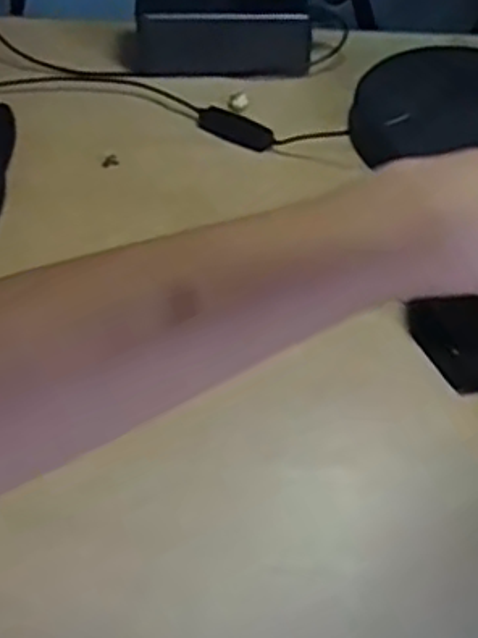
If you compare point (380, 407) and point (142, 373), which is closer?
point (142, 373)

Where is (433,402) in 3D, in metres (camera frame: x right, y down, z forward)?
(0.101, 0.044, 0.465)

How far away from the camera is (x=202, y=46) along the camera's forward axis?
663 mm

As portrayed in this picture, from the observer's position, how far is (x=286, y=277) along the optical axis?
0.913 ft

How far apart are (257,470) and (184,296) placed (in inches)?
6.88

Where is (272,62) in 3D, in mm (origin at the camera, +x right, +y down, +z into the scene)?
(25, -197, 678)

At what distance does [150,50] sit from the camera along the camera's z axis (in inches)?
26.19

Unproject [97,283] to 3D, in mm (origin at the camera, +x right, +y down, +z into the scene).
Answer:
(-44, -12, 292)

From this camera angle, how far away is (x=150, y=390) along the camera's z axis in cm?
30.0

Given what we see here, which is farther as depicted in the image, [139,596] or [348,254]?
[139,596]

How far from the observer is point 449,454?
0.445m

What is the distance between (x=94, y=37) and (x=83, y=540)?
17.44 inches

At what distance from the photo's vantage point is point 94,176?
23.89 inches

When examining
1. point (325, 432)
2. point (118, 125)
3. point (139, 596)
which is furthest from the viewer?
point (118, 125)

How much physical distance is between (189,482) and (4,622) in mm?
95

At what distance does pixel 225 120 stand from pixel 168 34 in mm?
81

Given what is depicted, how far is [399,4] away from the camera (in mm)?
1243

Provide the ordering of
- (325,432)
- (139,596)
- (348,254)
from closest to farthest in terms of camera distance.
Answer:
(348,254)
(139,596)
(325,432)

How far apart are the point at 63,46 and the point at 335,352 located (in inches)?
14.52

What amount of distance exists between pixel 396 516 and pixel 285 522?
0.053 m

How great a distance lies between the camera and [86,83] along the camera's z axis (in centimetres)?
66.3

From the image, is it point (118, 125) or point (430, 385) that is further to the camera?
point (118, 125)

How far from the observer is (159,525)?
1.366 feet
